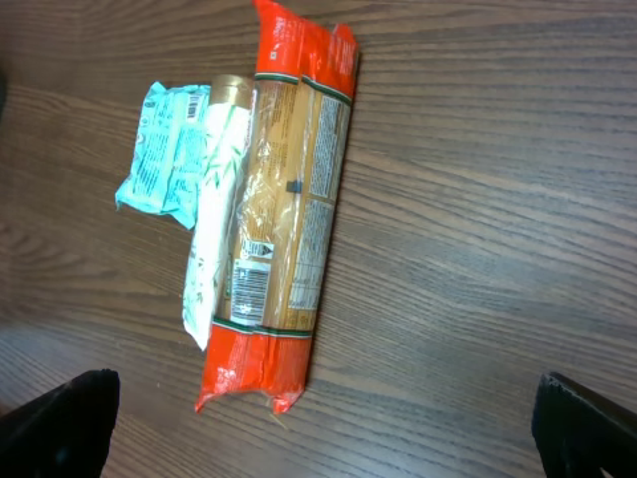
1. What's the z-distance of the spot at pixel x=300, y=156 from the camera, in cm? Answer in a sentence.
The spot at pixel x=300, y=156 sits 31.3 centimeters from the camera.
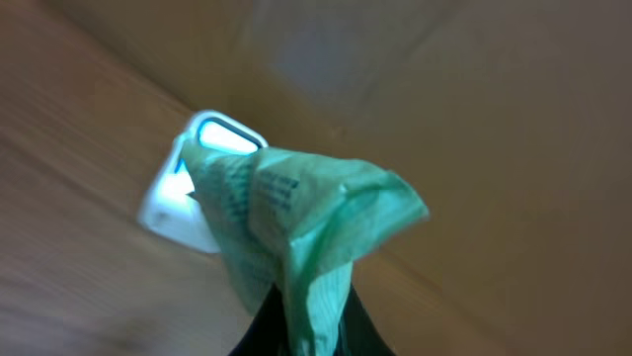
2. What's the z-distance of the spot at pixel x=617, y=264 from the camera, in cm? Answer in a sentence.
The spot at pixel x=617, y=264 sits 36.2 centimeters from the camera.
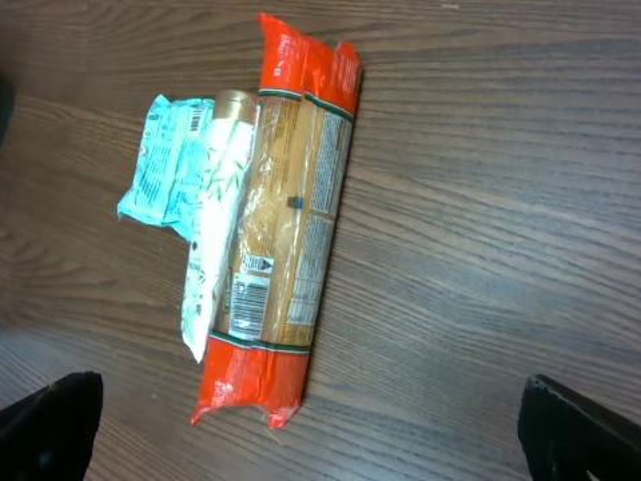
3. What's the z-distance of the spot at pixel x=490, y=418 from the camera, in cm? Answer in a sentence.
The spot at pixel x=490, y=418 sits 28.8 centimeters from the camera.
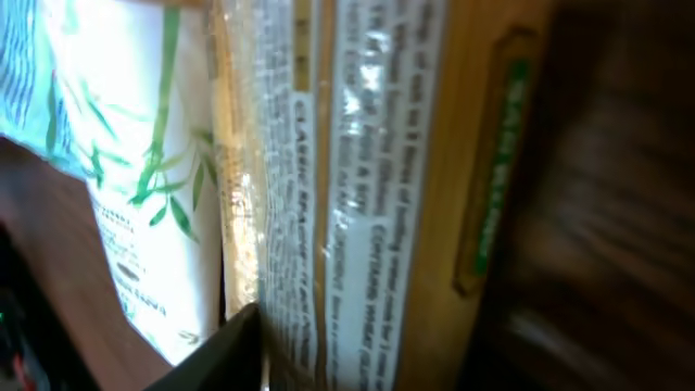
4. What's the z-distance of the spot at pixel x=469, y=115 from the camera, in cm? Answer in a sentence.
The spot at pixel x=469, y=115 sits 5.1 centimeters from the camera.
